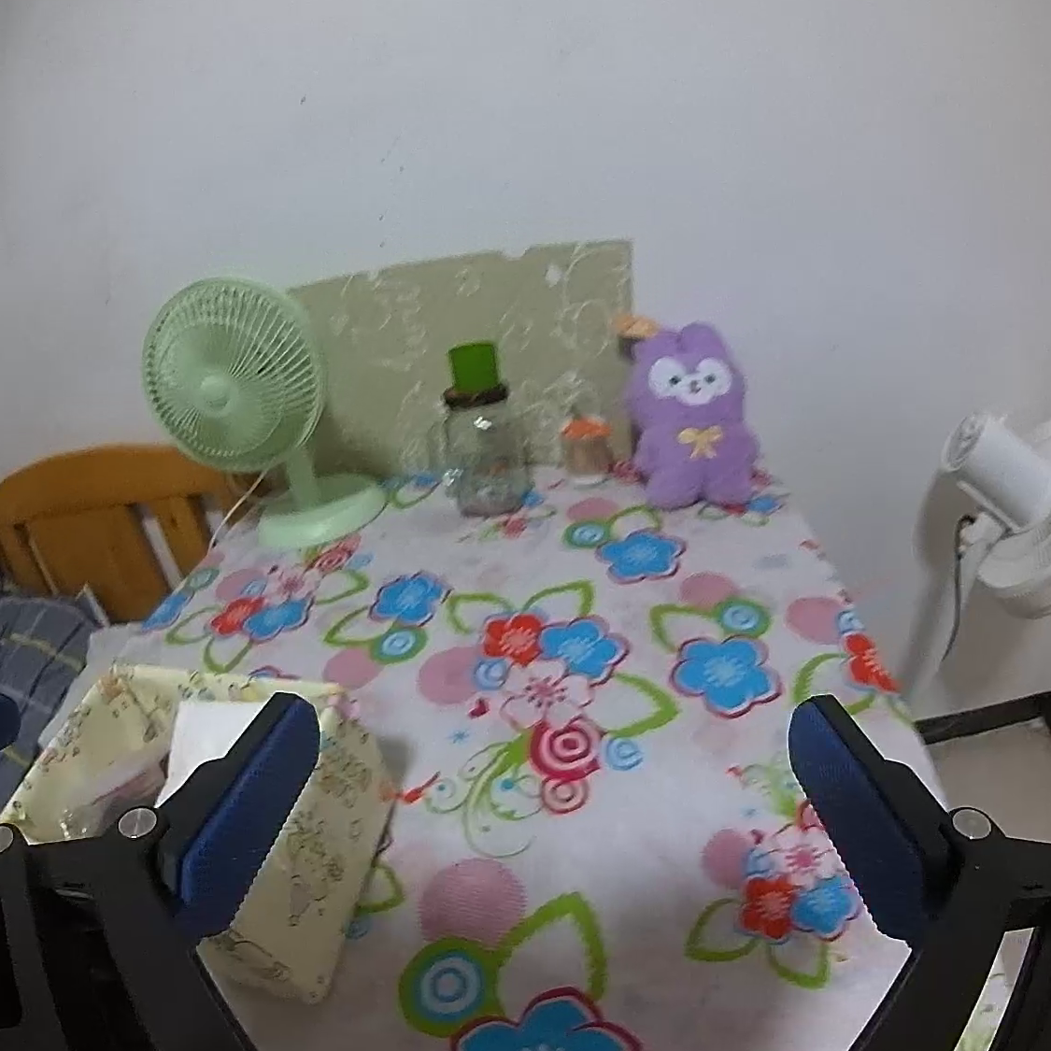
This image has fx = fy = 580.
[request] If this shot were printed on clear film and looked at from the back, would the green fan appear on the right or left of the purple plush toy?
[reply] right
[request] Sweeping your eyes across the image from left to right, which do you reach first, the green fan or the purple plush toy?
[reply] the green fan
